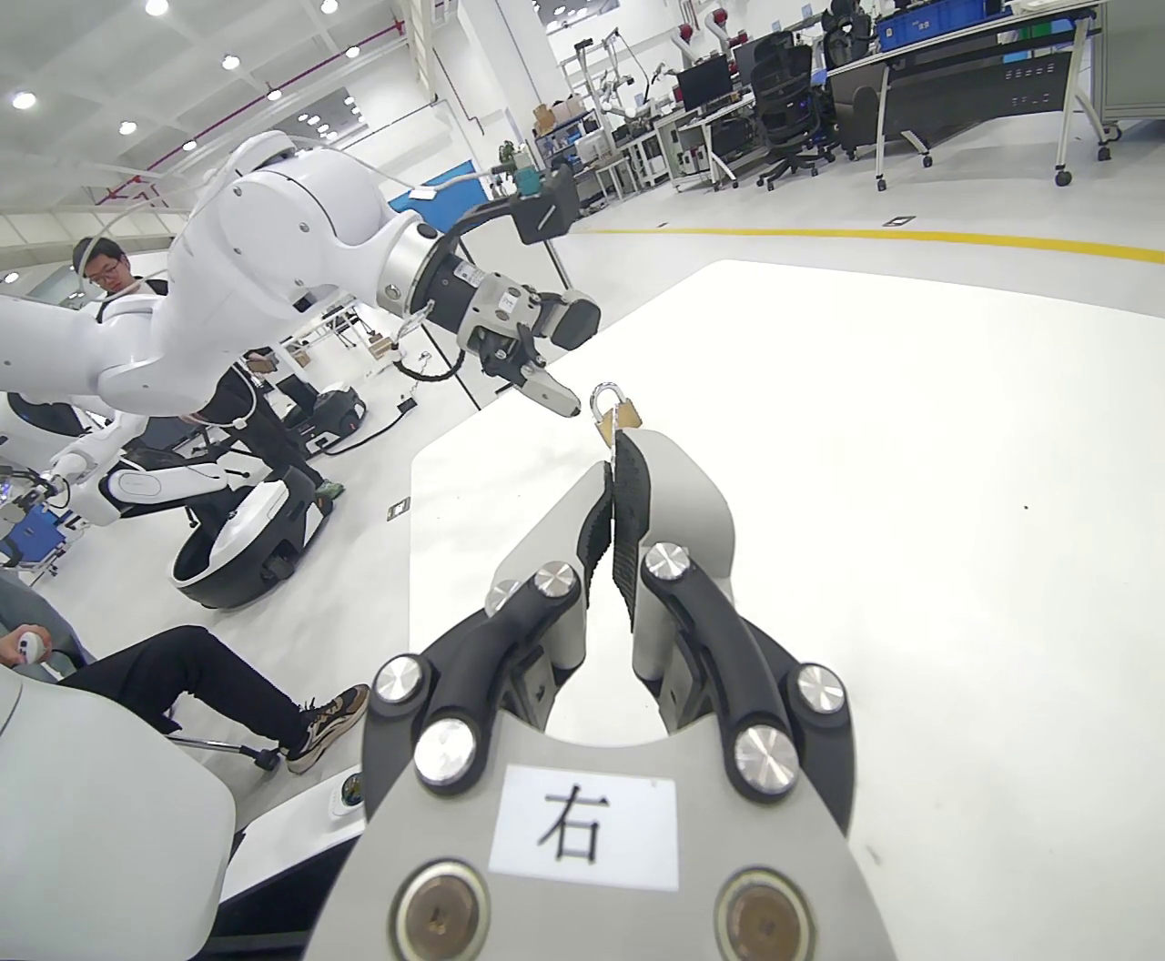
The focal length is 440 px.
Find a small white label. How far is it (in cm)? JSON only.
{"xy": [564, 825], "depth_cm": 5.2}
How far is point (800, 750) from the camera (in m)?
0.062
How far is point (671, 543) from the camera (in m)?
0.099
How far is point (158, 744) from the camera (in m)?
0.323
